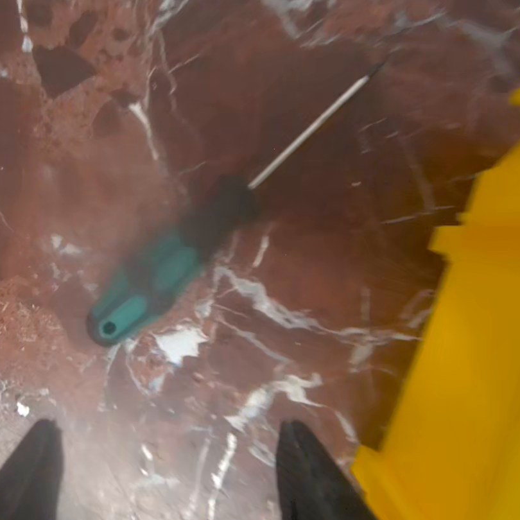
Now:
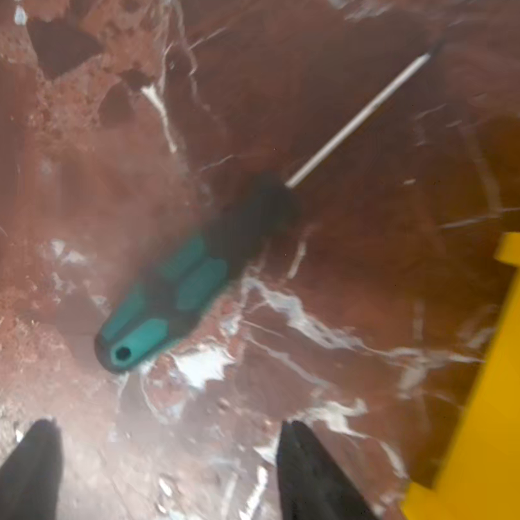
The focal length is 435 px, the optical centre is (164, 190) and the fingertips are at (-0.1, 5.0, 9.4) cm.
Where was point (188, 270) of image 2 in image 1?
[164, 256]
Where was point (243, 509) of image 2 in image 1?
[215, 472]
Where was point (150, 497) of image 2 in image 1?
[134, 461]
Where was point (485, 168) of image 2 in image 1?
[419, 172]
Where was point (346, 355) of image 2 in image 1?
[303, 334]
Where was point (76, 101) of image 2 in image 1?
[73, 115]
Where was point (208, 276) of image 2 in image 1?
[181, 261]
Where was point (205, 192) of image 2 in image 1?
[182, 193]
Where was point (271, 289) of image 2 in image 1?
[239, 277]
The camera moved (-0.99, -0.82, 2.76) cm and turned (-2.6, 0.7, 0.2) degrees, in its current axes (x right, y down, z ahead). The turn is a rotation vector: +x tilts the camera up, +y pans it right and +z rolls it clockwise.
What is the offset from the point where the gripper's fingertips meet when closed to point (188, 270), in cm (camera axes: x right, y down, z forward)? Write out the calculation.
Same point in image 1: (164, 256)
Lens distortion: small
With the camera's turn undone = (164, 256) rotated by (2.6, -0.7, -0.2) degrees = (159, 236)
Shift in y = 236 - 270 = -34 px
Pixels from centre = 236 - 190 = 46 px
Depth = (focal length · move down - pixels from centre · move ahead) / shift = (435 · (-0.82) - 46 · 2.76) / (-34) = (-356.7 - 126.96) / (-34) = -483.66 / (-34) = 14.2 cm
Right of the camera = (x - centre x) · depth / focal length = (188 - 164) · 14.2 / 435 = 0.8 cm
Down from the camera = (y - centre y) · depth / focal length = (270 - 190) · 14.2 / 435 = 2.6 cm
From the fingertips = (right, down, depth) - fingertips = (0.8, 2.6, 14.2) - (-0.1, 5.0, 9.4) = (0.9, -2.4, 4.8) cm
Between the fingers? no
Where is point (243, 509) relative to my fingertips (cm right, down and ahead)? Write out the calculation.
Same point in image 1: (215, 472)
Lens distortion: small
With the camera's turn undone = (215, 472) rotated by (2.6, -0.7, -0.2) degrees = (209, 444)
Shift in y = 444 - 509 = -65 px
Pixels from centre = 444 - 190 = 254 px
Depth = (focal length · move down - pixels from centre · move ahead) / shift = (435 · (-0.82) - 254 · 2.76) / (-65) = (-356.7 - 701.04) / (-65) = -1057.74 / (-65) = 16.3 cm
Right of the camera ≈ 3.0 cm
Down from the camera ≈ 11.2 cm
From the fingertips = (right, down, depth) - fingertips = (3.0, 11.2, 16.3) - (-0.1, 5.0, 9.4) = (3.1, 6.2, 6.9) cm
Between the fingers? no
